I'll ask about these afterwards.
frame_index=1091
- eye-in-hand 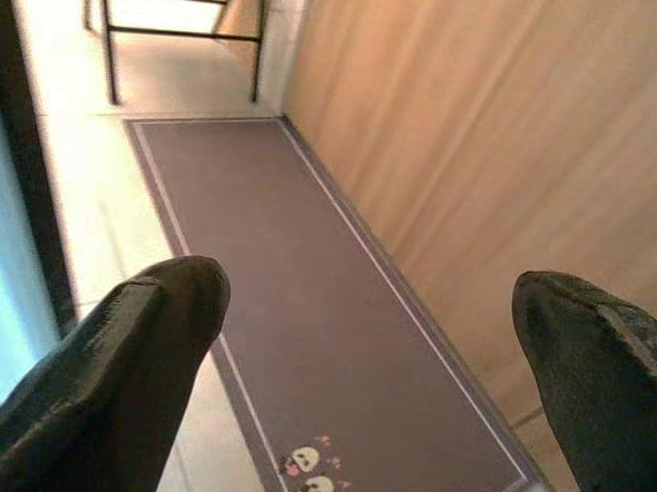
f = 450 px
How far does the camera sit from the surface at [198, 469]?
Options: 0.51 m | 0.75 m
0.75 m
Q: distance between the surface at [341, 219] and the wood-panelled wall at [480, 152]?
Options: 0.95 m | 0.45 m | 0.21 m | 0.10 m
0.45 m
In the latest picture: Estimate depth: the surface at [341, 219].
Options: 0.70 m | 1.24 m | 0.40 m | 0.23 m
1.24 m
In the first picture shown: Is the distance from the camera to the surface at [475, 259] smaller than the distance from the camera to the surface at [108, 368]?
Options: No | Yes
No
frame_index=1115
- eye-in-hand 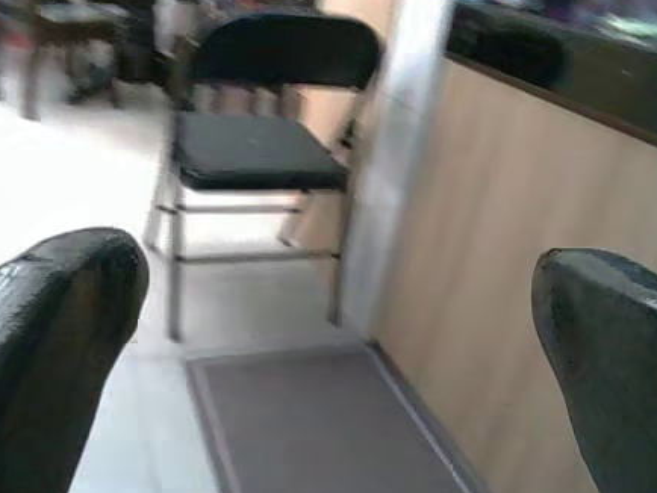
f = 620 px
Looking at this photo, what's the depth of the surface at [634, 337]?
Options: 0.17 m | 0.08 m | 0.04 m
0.08 m
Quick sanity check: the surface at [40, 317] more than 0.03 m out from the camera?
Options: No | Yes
Yes
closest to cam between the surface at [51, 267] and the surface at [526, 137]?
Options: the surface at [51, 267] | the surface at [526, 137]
the surface at [51, 267]
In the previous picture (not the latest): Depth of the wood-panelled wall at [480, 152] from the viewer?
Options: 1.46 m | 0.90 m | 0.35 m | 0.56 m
0.90 m
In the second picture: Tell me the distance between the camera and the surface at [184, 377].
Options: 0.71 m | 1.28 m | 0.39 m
1.28 m
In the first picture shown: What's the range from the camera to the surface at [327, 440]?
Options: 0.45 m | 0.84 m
0.84 m
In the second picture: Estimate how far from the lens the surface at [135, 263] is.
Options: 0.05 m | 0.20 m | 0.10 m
0.10 m
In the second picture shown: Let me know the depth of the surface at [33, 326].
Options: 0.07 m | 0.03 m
0.07 m
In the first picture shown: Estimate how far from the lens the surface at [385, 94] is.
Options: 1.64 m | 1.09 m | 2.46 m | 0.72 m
1.09 m
